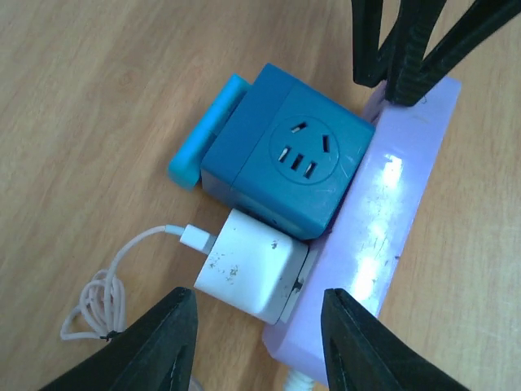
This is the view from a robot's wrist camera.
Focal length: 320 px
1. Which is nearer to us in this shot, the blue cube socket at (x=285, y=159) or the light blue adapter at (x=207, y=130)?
the blue cube socket
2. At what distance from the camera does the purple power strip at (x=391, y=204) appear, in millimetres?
134 mm
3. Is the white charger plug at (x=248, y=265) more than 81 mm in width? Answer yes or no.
no
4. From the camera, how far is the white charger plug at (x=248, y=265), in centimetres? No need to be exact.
14 cm
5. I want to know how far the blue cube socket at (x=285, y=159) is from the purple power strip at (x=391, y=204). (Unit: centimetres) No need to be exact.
5 cm
